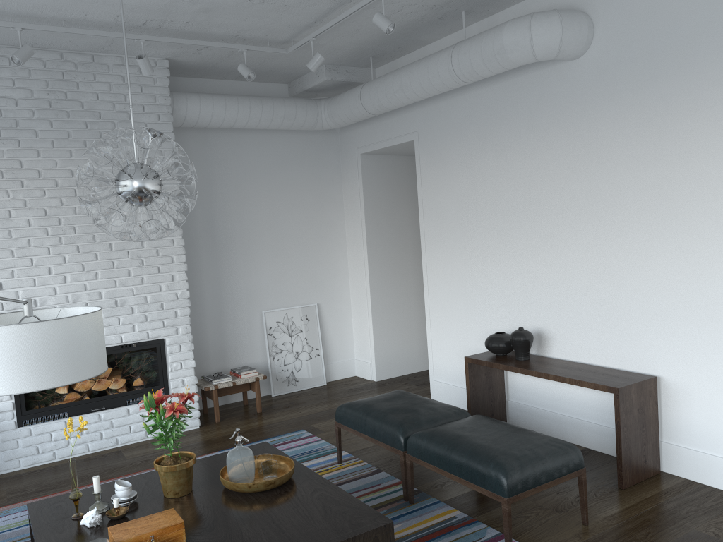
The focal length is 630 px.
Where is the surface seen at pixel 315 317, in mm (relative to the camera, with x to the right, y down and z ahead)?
(-500, 507, 6764)

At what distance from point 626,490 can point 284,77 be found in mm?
4750

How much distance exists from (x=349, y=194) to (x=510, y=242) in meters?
2.44

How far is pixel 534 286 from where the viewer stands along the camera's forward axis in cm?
473

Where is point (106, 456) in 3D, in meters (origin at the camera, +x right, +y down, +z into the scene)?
(-2.03, 1.48, 4.97)

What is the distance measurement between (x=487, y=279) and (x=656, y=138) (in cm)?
178

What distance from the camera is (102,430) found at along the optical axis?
202 inches

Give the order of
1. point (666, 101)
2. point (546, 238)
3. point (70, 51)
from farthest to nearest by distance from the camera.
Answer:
point (70, 51)
point (546, 238)
point (666, 101)

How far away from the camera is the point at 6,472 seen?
15.6 feet

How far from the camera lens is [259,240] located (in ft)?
21.1

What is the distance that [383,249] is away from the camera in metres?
6.78

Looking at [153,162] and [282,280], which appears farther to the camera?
[282,280]

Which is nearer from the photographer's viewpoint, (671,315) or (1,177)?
(671,315)

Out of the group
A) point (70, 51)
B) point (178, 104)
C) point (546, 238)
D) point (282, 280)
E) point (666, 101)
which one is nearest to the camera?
point (666, 101)

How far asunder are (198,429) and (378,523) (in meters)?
3.23

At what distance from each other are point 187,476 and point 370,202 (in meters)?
4.09

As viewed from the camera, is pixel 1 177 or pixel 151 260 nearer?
pixel 1 177

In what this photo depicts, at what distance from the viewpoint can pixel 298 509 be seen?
286 centimetres

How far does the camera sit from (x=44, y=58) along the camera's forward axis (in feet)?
15.9

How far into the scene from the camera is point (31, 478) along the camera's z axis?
4.61m

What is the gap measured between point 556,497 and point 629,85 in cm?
256

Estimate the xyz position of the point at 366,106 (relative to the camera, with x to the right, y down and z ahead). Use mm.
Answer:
(48, -1491, 5662)

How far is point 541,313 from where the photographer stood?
469 cm
